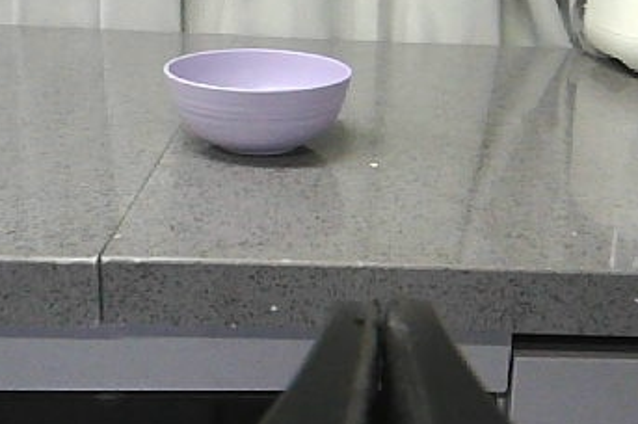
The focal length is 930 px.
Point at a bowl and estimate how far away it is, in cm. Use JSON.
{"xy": [248, 101], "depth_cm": 60.9}
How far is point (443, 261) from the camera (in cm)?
50.4
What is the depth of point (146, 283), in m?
0.49
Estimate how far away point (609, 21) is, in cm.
98.5
